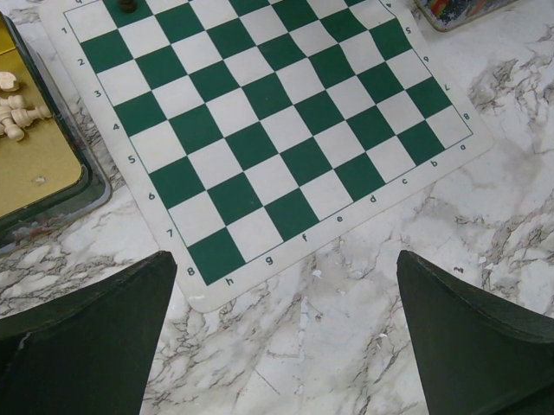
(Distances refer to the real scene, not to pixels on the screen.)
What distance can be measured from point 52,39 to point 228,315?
30.4cm

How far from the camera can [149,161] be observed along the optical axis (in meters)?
0.340

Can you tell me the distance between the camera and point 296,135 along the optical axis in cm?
35.5

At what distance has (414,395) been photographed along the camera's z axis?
0.997 ft

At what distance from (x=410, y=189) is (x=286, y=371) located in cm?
19.7

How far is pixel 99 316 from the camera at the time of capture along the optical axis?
0.314 feet

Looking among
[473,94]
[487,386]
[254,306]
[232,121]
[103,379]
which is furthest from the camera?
[473,94]

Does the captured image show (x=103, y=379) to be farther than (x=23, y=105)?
No

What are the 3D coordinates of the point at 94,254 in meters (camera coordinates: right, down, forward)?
(-0.149, 0.039, 0.318)

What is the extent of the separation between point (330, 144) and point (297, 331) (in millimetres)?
172

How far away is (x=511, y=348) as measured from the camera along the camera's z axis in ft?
0.219

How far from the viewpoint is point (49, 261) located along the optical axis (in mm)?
315

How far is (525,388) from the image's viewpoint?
0.063m

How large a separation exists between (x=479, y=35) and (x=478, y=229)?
223 millimetres

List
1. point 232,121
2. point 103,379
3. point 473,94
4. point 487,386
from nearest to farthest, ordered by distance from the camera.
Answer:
point 487,386
point 103,379
point 232,121
point 473,94

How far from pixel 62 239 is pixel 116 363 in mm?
253

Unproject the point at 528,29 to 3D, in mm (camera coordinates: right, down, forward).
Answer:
(288, -204, 408)

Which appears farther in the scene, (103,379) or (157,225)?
(157,225)

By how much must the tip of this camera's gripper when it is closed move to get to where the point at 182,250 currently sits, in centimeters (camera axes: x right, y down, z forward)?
(-8.3, 1.6, 17.3)

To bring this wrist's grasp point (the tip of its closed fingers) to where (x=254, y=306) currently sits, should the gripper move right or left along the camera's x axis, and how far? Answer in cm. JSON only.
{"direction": "left", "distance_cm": 2.1}

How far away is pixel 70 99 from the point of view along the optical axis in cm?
35.2

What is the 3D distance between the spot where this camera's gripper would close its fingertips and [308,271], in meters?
0.181

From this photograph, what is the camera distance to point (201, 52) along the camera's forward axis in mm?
371

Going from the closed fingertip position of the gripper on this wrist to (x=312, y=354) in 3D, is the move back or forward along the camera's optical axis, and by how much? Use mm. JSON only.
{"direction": "forward", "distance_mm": 159}

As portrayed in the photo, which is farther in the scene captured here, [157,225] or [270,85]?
[270,85]

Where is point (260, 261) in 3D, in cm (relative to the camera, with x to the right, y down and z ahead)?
(-1.4, 4.7, 32.4)

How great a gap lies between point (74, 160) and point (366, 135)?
263mm
